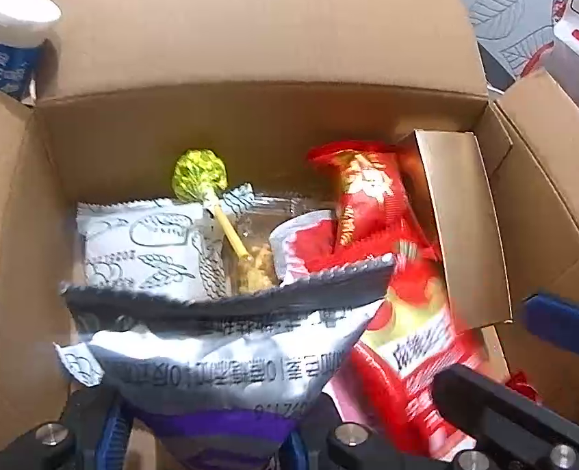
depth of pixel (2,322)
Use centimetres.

10.0 cm

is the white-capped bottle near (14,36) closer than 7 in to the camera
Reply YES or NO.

YES

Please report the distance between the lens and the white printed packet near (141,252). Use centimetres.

15.5 cm

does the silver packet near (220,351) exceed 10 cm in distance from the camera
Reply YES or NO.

NO

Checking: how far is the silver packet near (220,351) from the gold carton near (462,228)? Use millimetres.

157 mm

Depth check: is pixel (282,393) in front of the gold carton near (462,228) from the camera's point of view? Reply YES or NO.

YES

